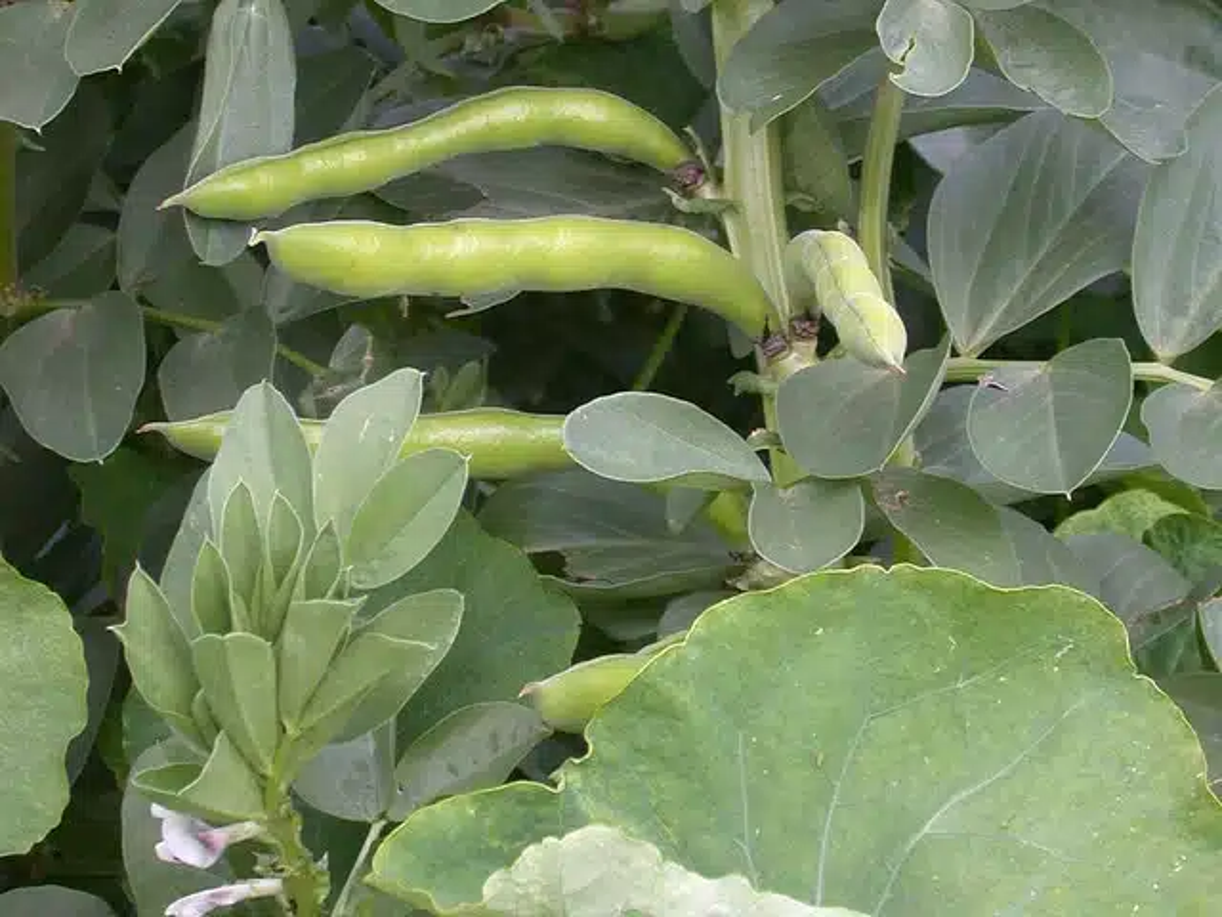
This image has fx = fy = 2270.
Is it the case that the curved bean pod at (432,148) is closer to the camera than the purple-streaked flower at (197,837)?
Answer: no
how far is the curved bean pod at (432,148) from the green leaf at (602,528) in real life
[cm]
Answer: 13.0 centimetres
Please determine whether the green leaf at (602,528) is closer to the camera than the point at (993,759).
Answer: no
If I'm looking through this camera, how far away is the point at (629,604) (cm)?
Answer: 69.2 centimetres
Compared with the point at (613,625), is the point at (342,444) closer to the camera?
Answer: yes
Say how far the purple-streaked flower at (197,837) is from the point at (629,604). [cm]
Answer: 19.9 centimetres
